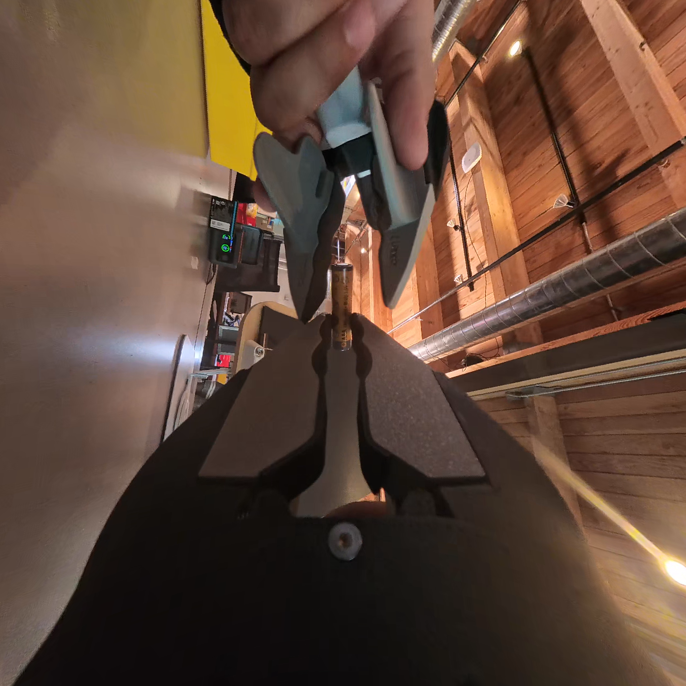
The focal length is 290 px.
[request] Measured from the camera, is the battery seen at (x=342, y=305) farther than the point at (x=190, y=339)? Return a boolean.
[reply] False
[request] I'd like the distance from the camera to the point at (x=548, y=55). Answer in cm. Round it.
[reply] Close to 300 cm.
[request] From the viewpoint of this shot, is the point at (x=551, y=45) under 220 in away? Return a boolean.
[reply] True
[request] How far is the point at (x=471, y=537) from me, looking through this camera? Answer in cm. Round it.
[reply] Looks like 5 cm.
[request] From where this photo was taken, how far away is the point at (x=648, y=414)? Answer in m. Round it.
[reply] That's 1.96 m.
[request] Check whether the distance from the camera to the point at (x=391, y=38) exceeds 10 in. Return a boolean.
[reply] False
